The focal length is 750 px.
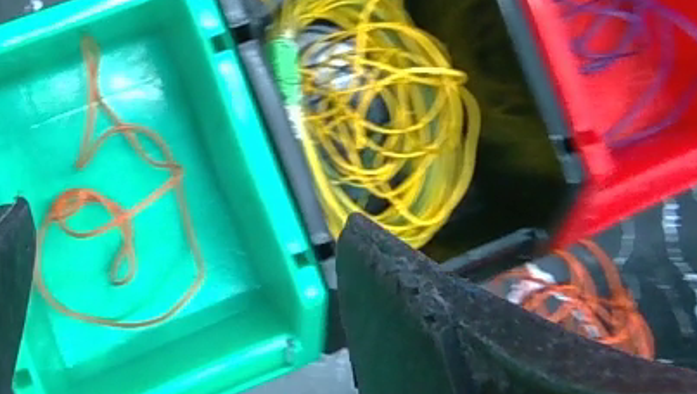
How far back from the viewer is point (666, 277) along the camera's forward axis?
0.45 metres

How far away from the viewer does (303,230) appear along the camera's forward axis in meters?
0.29

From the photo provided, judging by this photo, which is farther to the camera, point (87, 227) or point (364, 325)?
point (87, 227)

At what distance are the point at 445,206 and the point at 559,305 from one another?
3.91 inches

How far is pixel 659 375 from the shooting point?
0.07 m

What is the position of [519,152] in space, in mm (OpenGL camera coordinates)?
(73, 20, -351)

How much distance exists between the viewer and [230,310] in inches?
14.19

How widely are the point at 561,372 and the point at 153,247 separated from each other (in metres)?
0.29

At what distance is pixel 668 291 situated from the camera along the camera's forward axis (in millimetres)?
447

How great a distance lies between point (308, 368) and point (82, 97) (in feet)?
0.56

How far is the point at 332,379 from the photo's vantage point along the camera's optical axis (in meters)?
0.39

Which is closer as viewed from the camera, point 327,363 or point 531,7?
point 531,7

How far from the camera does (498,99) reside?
34.8cm

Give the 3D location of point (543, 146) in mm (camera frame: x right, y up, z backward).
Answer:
(79, 22, -334)

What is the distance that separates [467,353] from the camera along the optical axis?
0.09 m

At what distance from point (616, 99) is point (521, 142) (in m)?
0.11

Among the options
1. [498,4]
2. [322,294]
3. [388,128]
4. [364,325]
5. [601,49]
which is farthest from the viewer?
[601,49]

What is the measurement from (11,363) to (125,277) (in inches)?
8.75

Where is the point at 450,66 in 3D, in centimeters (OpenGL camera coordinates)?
(4.6, 6.2, -36.6)

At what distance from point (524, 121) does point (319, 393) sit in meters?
0.16

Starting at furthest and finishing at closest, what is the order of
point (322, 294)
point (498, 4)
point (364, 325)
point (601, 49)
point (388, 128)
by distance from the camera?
point (601, 49) > point (388, 128) > point (498, 4) > point (322, 294) > point (364, 325)

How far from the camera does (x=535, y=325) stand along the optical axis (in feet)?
0.31

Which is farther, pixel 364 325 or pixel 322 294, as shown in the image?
pixel 322 294
